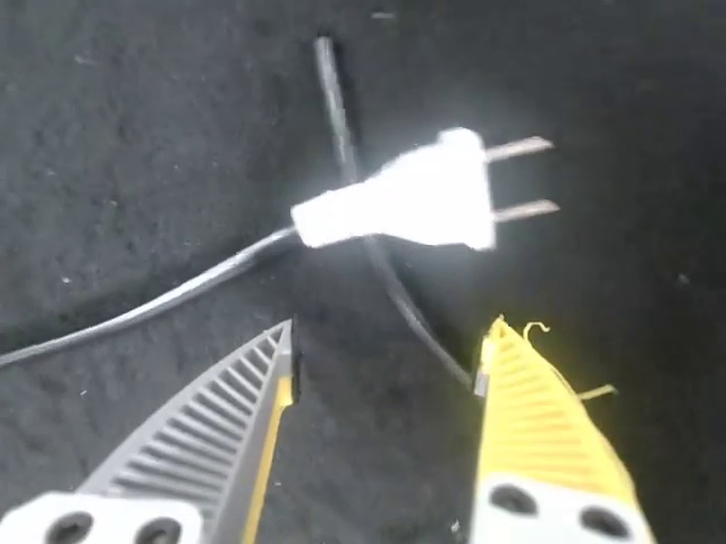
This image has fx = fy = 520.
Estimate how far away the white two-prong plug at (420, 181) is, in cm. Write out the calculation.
Actual size ≈ 2.3 cm
Edges: (420, 243), (421, 147)
Size in the image = √((421 - 420)² + (243 - 147)²) = 96 px
Depth = focal length × actual size / size in the image = 520 × 2.3 / 96 = 12.5 cm
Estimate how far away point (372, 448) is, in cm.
14.0
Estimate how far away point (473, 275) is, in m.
0.128
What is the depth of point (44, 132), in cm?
12.4
